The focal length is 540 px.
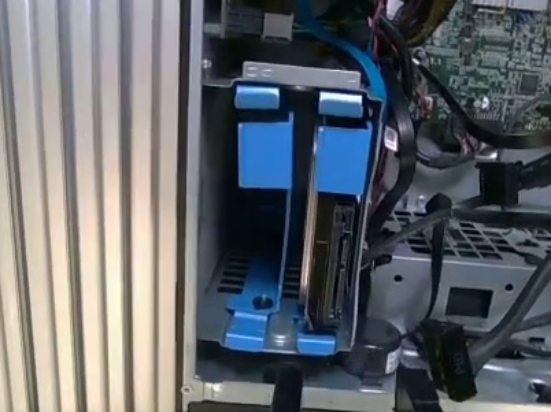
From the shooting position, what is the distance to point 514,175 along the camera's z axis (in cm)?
17.2

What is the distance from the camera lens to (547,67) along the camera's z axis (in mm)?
323

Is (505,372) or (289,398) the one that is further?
(505,372)

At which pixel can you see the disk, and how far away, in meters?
(331, 249), 0.228 meters

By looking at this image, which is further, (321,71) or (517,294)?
(517,294)

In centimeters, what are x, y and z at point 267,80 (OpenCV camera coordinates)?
(-0.3, -4.7, 20.4)

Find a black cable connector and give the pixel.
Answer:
(444, 360)

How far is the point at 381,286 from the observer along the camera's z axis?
28.7 cm

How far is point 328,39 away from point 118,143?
18.0 centimetres

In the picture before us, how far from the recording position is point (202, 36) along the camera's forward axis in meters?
0.189

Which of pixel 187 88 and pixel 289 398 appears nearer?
pixel 289 398

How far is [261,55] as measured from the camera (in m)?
0.252

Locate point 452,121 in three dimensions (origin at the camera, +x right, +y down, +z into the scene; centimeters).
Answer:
(11.0, -5.3, 33.2)

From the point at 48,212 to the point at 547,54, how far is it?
0.347 metres

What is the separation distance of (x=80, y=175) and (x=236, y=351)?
20.2 cm

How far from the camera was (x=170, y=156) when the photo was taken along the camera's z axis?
37.7cm

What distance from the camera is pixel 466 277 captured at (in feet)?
0.927

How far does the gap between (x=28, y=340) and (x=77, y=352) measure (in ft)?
0.128

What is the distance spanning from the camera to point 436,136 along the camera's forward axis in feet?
1.121
